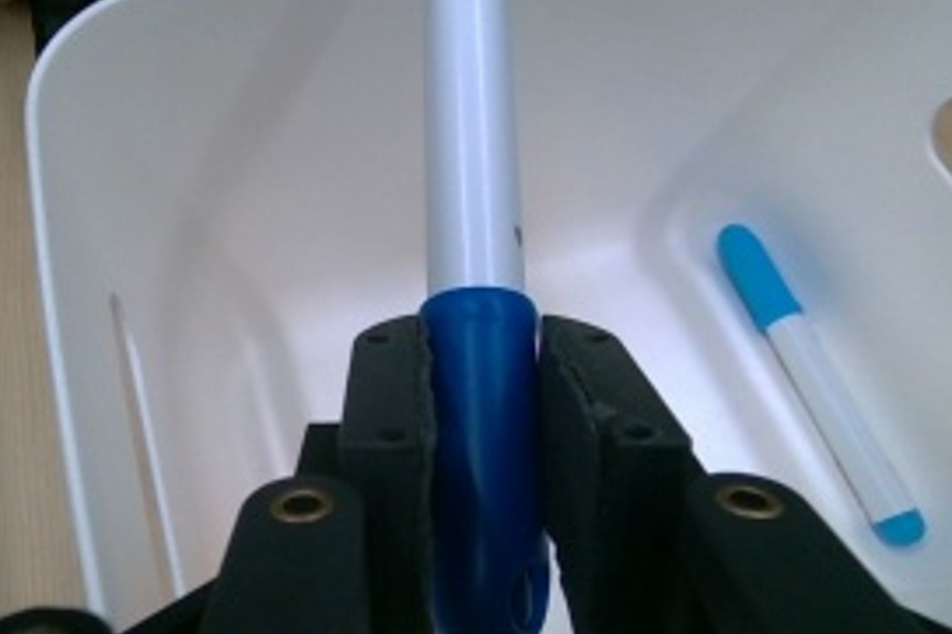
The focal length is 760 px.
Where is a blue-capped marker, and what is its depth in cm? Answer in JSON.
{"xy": [771, 306], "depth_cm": 29.3}
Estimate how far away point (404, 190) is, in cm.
25.2
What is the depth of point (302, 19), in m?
0.18
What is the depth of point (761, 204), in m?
0.30
